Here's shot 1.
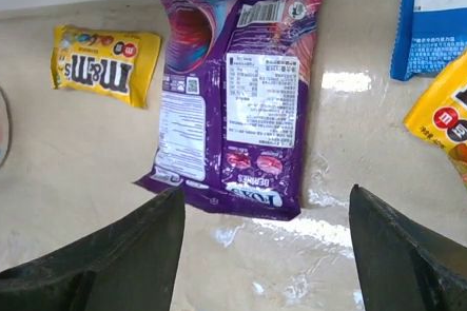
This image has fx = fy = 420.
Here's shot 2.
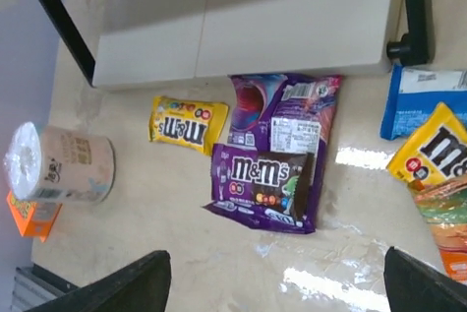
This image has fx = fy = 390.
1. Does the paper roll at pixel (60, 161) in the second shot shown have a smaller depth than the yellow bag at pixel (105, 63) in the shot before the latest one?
nope
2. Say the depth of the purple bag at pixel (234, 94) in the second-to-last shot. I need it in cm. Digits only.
27.8
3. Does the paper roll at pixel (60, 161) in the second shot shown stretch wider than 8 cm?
yep
